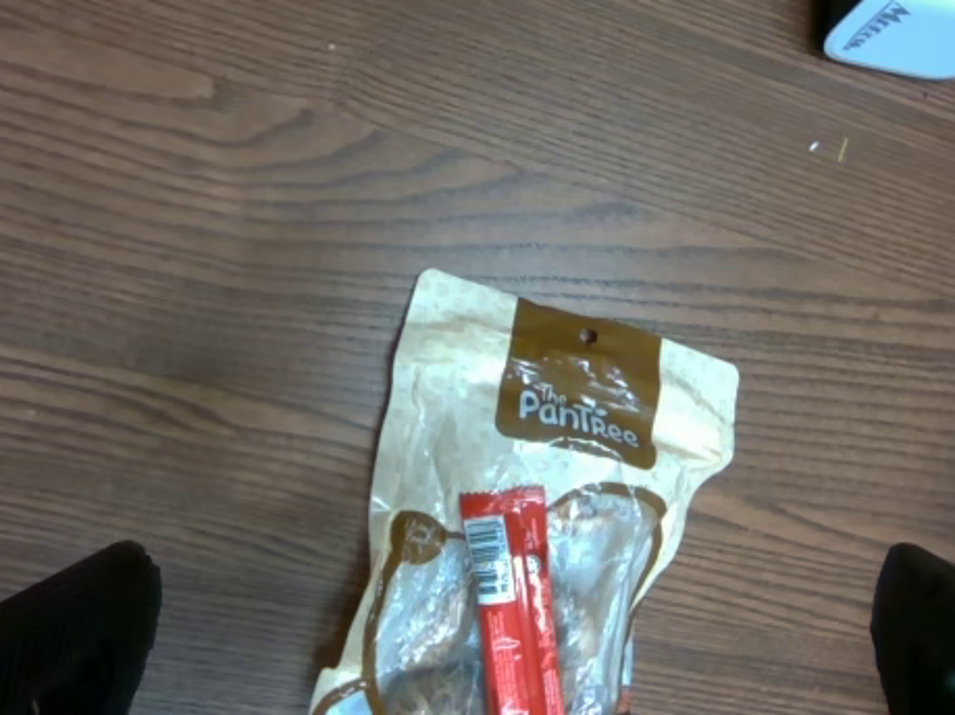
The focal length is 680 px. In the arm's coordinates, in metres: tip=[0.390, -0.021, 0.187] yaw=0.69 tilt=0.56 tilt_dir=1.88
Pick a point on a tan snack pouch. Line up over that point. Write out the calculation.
Tan snack pouch: at (556, 506)
Where the gripper would land: (402, 455)
Offset right in the picture ≈ 0.061 m
Offset up in the picture ≈ -0.019 m
Picture right, in the arm's axes = (cos(yaw), sin(yaw)) = (cos(0.69), sin(0.69)) = (0.771, 0.637)
Picture up, in the arm's axes = (-sin(yaw), cos(yaw)) = (-0.637, 0.771)
Move = offset right · picture right + offset up · picture up = 0.061 · (0.771, 0.637) + (-0.019) · (-0.637, 0.771) = (0.059, 0.024) m
Goal = tip + move = (0.390, -0.021) + (0.059, 0.024) = (0.449, 0.003) m
Length of the move = √(0.059² + 0.024²) = 0.064 m
Already lined up (within 0.02 m)? 0.064 ≥ 0.02, so no
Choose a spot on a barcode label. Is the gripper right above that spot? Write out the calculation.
Barcode label: at (510, 593)
Where the gripper would land: (402, 455)
Offset right in the picture ≈ 0.041 m
Offset up in the picture ≈ -0.052 m
Picture right, in the arm's axes = (cos(yaw), sin(yaw)) = (cos(0.69), sin(0.69)) = (0.771, 0.637)
Picture up, in the arm's axes = (-sin(yaw), cos(yaw)) = (-0.637, 0.771)
Move = offset right · picture right + offset up · picture up = 0.041 · (0.771, 0.637) + (-0.052) · (-0.637, 0.771) = (0.065, -0.014) m
Goal = tip + move = (0.390, -0.021) + (0.065, -0.014) = (0.455, -0.035) m
Length of the move = √(0.065² + (-0.014)²) = 0.066 m
Lined up (within 0.02 m)? 0.066 ≥ 0.02, so no
